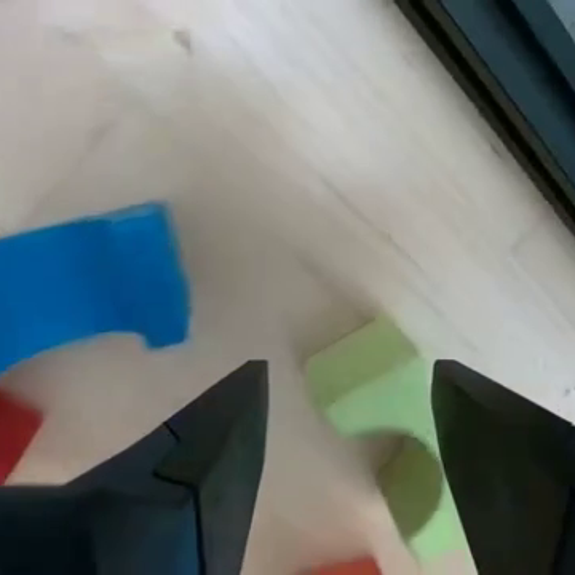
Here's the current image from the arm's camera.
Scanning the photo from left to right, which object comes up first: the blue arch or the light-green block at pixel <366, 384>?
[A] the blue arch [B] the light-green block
[A]
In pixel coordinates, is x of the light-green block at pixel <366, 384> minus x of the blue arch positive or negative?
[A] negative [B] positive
[B]
